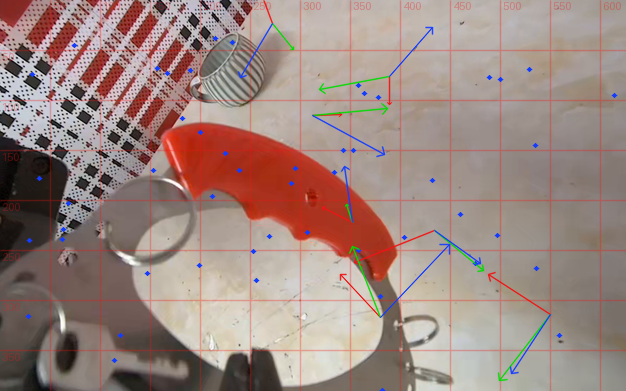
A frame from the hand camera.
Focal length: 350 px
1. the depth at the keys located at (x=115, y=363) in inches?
2.8
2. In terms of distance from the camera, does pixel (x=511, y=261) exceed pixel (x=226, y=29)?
No
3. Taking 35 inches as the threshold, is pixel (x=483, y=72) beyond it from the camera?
No
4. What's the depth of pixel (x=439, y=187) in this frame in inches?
13.0
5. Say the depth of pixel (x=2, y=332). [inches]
2.4
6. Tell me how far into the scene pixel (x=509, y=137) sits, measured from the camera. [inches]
12.5
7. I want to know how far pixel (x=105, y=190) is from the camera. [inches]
27.3
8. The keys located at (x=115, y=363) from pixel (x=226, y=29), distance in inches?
32.0
